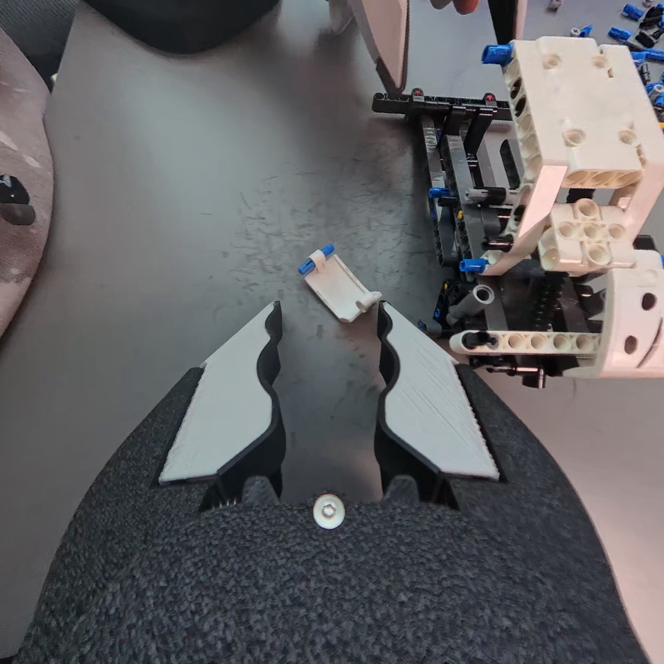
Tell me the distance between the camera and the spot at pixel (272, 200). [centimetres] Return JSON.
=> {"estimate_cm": 17.5}
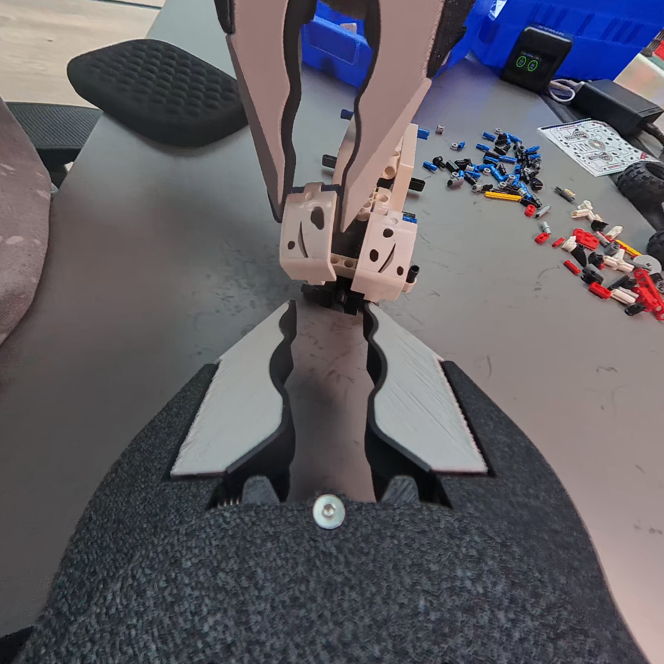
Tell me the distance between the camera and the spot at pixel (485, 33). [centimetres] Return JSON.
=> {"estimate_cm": 44.4}
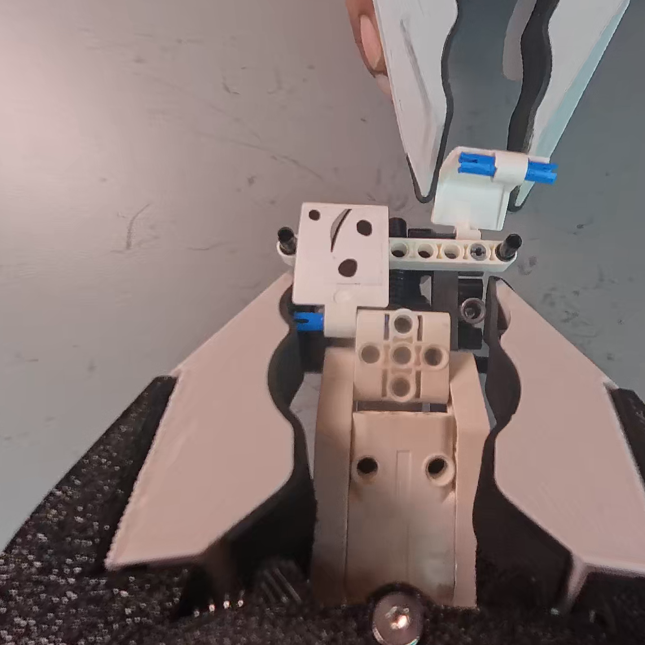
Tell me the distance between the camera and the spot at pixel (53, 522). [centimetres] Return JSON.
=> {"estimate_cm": 7.3}
